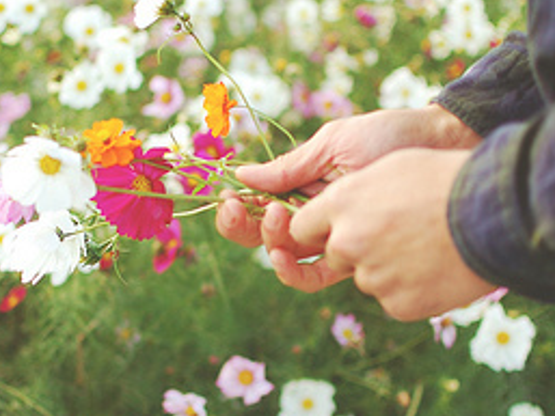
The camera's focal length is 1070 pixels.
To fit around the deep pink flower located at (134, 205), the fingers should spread 2.6 inches.
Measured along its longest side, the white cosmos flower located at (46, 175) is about 2.4 inches.
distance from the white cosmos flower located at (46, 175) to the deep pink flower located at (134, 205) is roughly 4.2 inches
